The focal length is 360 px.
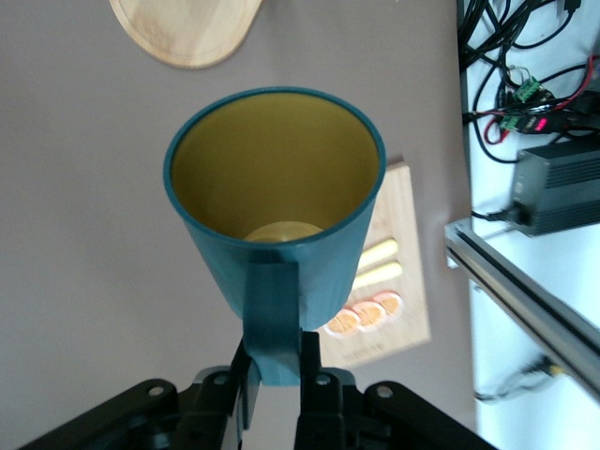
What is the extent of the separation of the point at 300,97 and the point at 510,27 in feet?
1.360

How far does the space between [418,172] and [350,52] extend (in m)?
0.180

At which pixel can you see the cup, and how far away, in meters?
(277,201), 0.194 meters

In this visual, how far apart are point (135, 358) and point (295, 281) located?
1.760 feet

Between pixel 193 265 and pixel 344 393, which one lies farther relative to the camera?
pixel 193 265

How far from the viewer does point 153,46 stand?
14.14 inches

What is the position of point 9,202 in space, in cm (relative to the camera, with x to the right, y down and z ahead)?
(-33.4, -3.0, 41.0)

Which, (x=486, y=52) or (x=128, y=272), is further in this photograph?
(x=128, y=272)

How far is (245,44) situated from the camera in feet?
1.255

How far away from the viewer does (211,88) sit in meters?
0.396

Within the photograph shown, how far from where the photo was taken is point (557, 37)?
452 millimetres

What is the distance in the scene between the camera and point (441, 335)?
2.148 feet

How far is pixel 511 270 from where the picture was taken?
1.473 ft

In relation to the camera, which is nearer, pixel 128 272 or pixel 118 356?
pixel 128 272

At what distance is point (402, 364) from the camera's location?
67.3 centimetres

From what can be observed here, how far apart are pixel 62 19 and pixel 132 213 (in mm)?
208

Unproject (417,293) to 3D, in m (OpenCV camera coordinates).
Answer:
(0.182, 0.103, 0.577)

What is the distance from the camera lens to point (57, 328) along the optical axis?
499 mm
